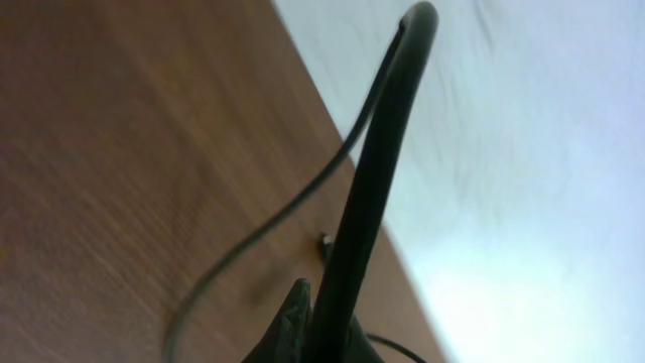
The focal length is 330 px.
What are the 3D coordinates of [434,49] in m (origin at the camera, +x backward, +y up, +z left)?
(-0.263, 0.107, -0.090)

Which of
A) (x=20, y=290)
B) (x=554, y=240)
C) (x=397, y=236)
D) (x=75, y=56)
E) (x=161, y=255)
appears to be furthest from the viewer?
(x=397, y=236)

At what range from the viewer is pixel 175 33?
24.7cm

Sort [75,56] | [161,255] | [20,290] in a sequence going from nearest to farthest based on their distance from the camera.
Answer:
[20,290]
[75,56]
[161,255]

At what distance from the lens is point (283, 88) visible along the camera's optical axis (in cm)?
32.3

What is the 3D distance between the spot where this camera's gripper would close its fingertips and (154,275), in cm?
18.5

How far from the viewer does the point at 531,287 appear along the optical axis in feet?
1.238

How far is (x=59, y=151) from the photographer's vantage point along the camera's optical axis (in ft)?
0.640

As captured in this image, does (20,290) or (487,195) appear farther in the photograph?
(487,195)

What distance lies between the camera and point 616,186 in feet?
0.837

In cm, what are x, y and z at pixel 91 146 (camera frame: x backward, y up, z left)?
(-20.7, 2.3, 14.8)

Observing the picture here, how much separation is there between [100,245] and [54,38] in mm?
129

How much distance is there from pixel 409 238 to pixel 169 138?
0.323 metres

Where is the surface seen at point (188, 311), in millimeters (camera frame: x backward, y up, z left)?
(-250, -99, 103)

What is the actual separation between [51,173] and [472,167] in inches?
12.96

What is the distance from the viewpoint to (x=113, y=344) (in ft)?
0.699

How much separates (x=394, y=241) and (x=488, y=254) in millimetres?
123

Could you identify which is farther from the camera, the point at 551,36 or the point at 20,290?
the point at 551,36

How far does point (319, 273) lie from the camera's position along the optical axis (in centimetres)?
35.4

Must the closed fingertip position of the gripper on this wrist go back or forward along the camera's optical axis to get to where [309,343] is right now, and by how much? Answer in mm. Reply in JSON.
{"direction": "back", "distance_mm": 35}

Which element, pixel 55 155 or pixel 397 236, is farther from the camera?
pixel 397 236

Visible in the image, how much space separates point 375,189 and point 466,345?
23.46 inches

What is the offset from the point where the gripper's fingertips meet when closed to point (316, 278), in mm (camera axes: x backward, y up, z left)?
(-254, -70, 6)

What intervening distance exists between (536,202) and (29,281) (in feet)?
1.265

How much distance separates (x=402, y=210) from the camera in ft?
1.351

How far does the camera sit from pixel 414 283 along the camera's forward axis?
1.638 feet

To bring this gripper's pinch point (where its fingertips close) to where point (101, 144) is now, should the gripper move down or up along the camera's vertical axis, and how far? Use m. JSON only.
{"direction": "up", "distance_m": 0.058}
